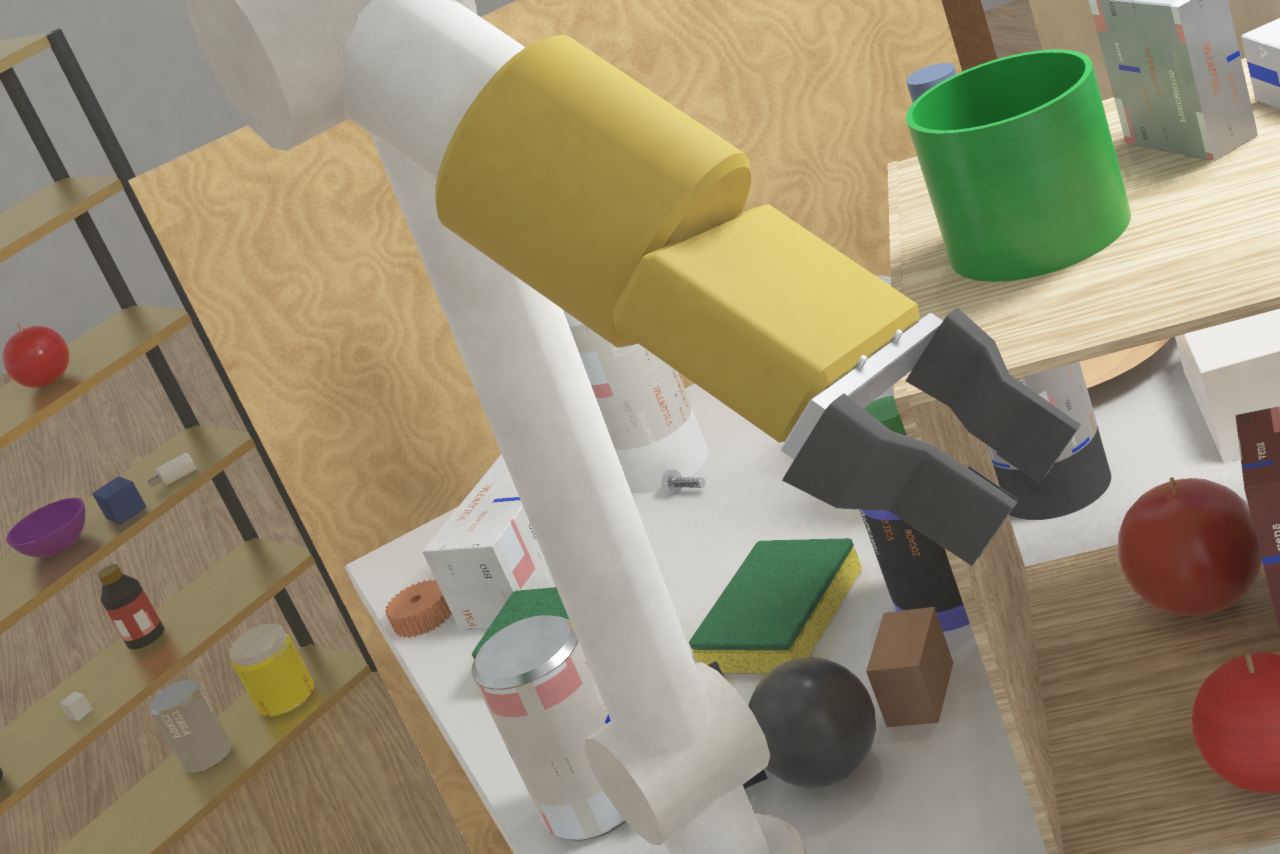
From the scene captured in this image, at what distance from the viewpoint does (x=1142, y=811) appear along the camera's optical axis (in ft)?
3.141

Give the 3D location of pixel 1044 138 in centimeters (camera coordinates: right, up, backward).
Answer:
(18.1, 12.9, -84.4)

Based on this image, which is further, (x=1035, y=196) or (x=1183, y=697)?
(x=1183, y=697)

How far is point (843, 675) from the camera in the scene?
105.1 cm

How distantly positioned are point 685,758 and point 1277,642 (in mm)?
348

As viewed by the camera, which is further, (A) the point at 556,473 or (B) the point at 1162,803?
(B) the point at 1162,803

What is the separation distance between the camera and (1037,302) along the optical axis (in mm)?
850

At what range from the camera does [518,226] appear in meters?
0.554

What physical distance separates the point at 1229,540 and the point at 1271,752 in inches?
6.52

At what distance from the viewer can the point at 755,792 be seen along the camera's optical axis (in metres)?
1.090

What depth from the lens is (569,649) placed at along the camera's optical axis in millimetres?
1065

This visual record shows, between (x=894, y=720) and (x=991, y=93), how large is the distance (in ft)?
1.237

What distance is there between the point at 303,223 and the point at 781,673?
71.7 centimetres

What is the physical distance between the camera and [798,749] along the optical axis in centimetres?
103.3

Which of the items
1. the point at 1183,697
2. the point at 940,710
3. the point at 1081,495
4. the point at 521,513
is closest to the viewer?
the point at 1183,697

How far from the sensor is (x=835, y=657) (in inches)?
46.41

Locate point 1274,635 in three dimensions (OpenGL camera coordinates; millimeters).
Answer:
(350, -115, -1040)
